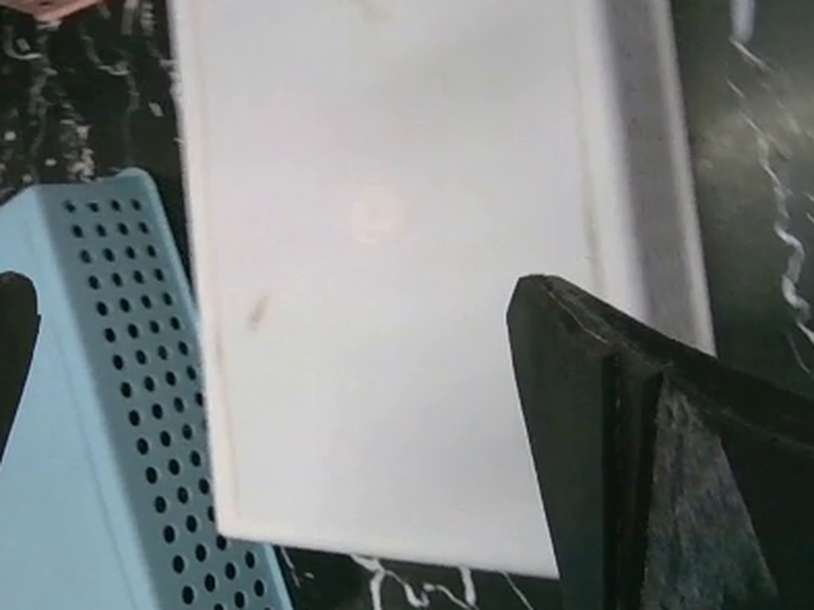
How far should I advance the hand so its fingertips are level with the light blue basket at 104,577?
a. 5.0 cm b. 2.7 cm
b
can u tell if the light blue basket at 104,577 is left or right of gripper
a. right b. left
b
